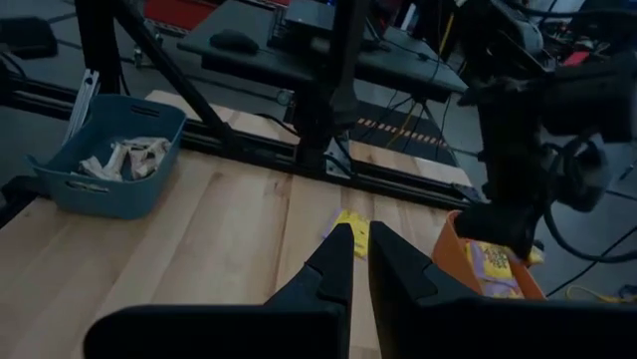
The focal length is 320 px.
Query: Please find the distance between the orange bin at x=450, y=257 and the gripper's fingertips.
Result: approximately 17.1 inches
